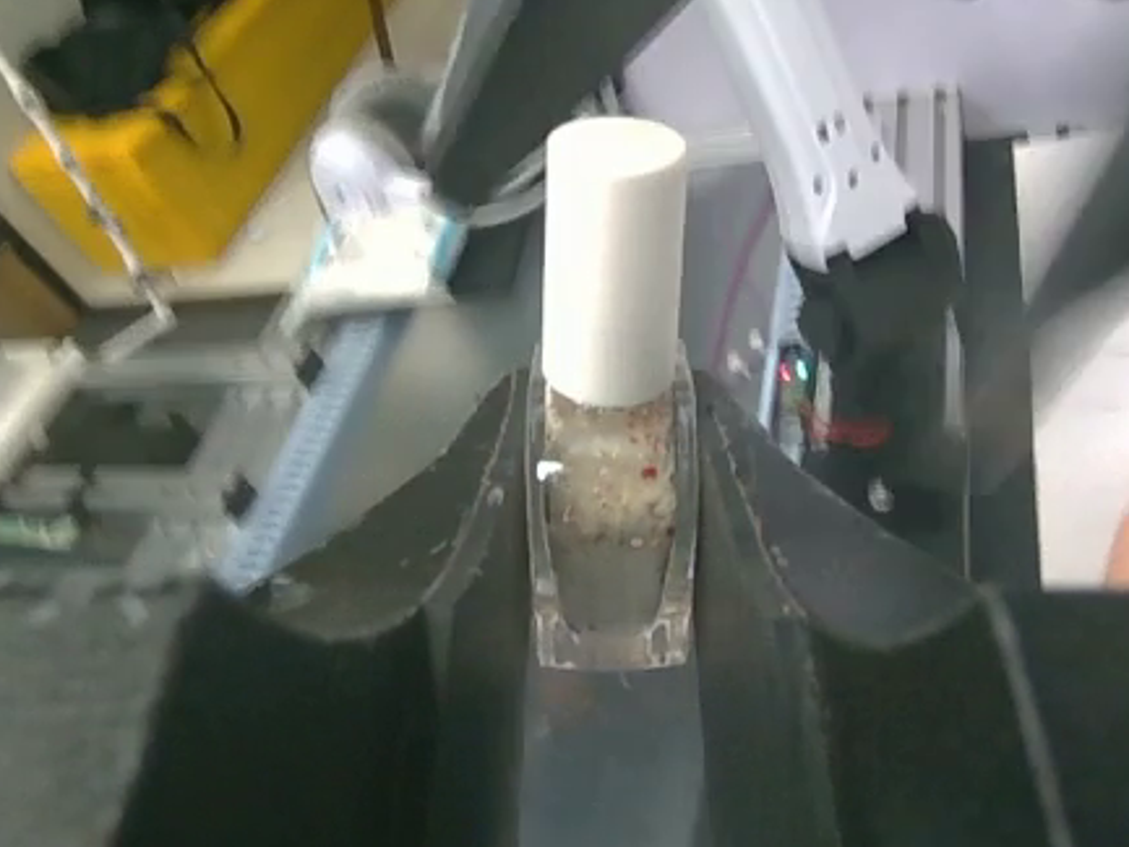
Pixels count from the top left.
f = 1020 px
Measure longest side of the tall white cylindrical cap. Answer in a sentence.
From one end to the other, the tall white cylindrical cap is roughly 3.3 cm.
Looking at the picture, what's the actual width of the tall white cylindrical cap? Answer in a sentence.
The width of the tall white cylindrical cap is 1.5 cm.
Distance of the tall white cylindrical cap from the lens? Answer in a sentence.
The estimated depth of the tall white cylindrical cap from the camera is 10.6 cm.
